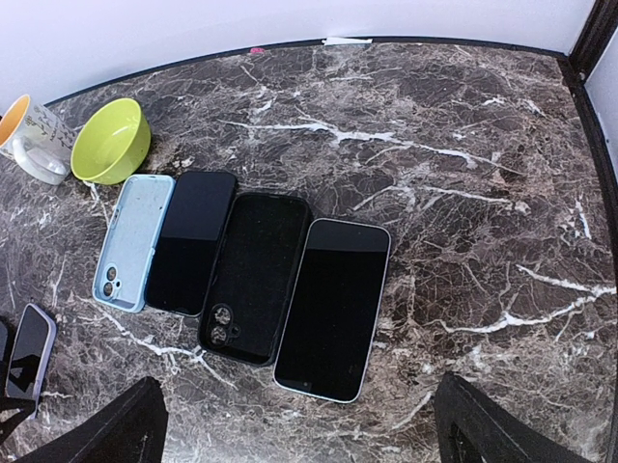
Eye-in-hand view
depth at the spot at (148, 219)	332 mm
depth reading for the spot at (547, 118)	275 mm
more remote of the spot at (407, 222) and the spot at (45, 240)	The spot at (45, 240)
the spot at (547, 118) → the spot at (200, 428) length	471 mm
